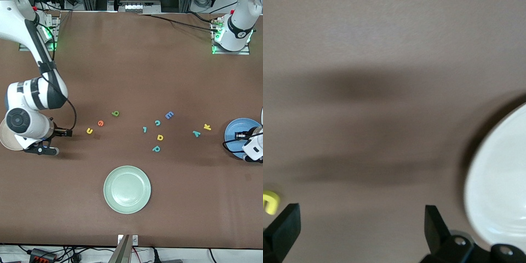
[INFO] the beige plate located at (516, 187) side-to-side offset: Right: 17 cm
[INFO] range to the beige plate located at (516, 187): 24 cm
